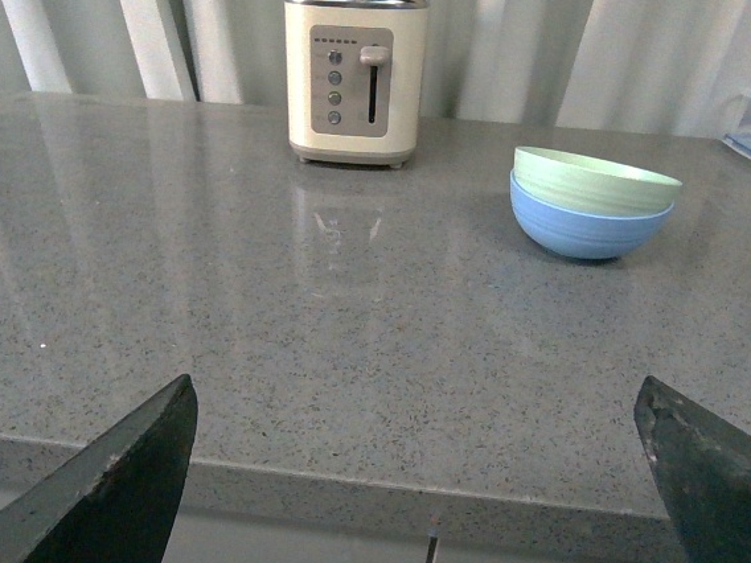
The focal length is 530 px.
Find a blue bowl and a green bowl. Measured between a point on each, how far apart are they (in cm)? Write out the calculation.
Blue bowl: at (575, 235), depth ≈ 40.9 cm
Green bowl: at (569, 180), depth ≈ 39.0 cm
Difference across the image ≈ 4.1 cm
Depth difference = 40.9 − 39.0 = 1.9 cm
Straight-line distance = √(difference across the image² + depth difference²) = √(4.1² + 1.9²) = 4.5 cm
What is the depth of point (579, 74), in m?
0.763
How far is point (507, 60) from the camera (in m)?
0.770
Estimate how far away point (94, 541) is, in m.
0.068
